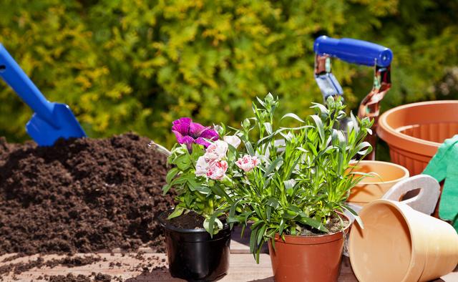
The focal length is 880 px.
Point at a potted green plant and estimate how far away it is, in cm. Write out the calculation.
Pixel: (199, 202)
Opposite edges: (196, 279), (202, 126)
Size in pixels = √((202 − 196)² + (279 − 126)²) = 153 px
Actual size ≈ 23.0 cm
Depth = focal length × actual size ÷ size in pixels = 880 × 23.0 ÷ 153 = 132.3 cm
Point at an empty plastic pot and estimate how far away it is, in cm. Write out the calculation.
Pixel: (375, 182)
Opposite edges: (347, 200), (400, 165)
Size in pixels = √((400 − 347)² + (200 − 165)²) = 64 px
Actual size ≈ 10.1 cm
Depth = focal length × actual size ÷ size in pixels = 880 × 10.1 ÷ 64 = 138.9 cm
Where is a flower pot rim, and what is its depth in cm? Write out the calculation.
Pixel: (315, 237)
Opposite edges: (275, 240), (349, 228)
Size in pixels = √((349 − 275)² + (240 − 228)²) = 75 px
Actual size ≈ 10.6 cm
Depth = focal length × actual size ÷ size in pixels = 880 × 10.6 ÷ 75 = 124.4 cm
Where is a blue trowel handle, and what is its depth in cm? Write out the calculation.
Pixel: (353, 51)
Opposite edges: (313, 44), (392, 58)
Size in pixels = √((392 − 313)² + (58 − 44)²) = 80 px
Actual size ≈ 14.0 cm
Depth = focal length × actual size ÷ size in pixels = 880 × 14.0 ÷ 80 = 154.0 cm
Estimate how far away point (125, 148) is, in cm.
168.7
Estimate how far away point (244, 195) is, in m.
1.27
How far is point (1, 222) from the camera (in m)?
1.56
